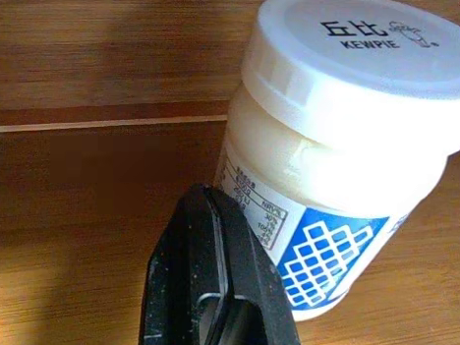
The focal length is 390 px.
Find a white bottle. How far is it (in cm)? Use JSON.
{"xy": [365, 88], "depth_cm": 7.1}
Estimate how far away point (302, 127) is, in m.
0.081
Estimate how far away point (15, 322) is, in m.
0.141
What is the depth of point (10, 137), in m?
0.218
